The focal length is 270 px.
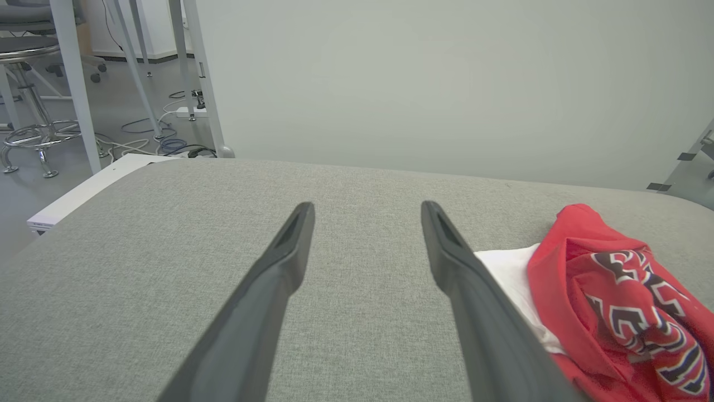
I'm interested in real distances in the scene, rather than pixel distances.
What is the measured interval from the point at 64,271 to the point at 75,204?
0.513 metres

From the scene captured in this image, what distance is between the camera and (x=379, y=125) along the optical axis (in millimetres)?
666

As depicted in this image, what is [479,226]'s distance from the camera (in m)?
0.344

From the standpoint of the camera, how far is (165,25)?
2548 millimetres

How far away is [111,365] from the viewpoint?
19.1cm

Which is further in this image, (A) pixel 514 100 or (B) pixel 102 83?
(B) pixel 102 83

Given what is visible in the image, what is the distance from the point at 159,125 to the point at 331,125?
109.7cm

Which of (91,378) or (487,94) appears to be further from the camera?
(487,94)

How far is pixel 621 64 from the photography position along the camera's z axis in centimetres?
53.5

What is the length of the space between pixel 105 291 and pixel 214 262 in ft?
0.310

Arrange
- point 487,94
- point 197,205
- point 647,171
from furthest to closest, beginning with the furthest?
1. point 647,171
2. point 487,94
3. point 197,205

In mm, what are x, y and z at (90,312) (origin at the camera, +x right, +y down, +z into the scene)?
(-227, 105, 222)

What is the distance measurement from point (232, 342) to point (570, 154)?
0.829 metres

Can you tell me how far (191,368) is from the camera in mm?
52

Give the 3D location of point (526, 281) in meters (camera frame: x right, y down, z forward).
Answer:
(0.175, 0.093, 0.275)

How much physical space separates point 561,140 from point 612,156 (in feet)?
0.481

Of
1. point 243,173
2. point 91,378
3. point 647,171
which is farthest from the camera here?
point 647,171

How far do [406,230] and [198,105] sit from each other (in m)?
1.694

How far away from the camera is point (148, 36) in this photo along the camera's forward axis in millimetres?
2401

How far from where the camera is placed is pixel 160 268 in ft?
0.864

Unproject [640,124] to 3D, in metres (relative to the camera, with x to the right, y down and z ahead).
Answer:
(0.659, -0.154, 0.599)

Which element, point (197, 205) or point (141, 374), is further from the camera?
point (197, 205)

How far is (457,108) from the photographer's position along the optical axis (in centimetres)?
62.2
